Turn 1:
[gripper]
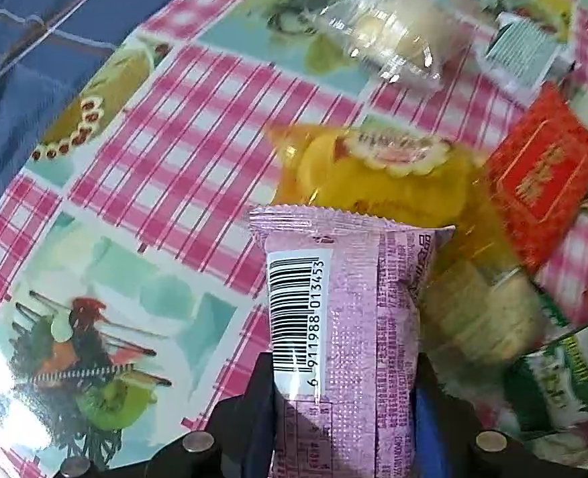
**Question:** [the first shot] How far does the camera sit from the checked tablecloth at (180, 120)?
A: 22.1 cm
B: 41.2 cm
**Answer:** A

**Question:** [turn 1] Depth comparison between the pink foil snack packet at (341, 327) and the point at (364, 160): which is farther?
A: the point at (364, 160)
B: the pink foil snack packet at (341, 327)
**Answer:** A

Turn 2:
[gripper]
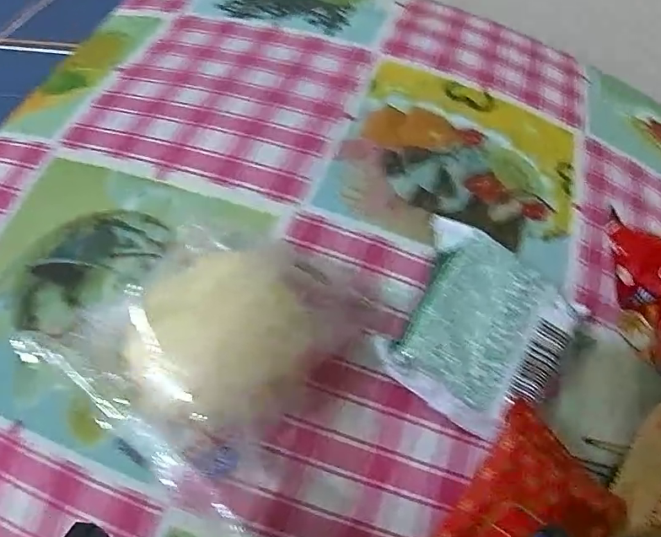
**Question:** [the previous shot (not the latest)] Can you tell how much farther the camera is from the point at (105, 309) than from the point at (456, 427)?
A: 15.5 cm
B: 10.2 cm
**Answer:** B

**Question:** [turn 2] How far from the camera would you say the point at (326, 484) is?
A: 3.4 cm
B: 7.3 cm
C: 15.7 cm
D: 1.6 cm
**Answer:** C

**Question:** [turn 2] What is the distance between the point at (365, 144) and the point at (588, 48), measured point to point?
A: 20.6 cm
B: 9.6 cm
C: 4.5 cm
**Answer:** A

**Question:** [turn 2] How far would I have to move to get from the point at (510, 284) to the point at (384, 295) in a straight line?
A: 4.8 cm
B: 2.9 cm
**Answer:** A

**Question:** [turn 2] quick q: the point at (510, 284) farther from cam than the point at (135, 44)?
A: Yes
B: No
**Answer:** B

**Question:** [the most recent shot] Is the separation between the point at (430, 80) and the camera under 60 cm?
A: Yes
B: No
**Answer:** A

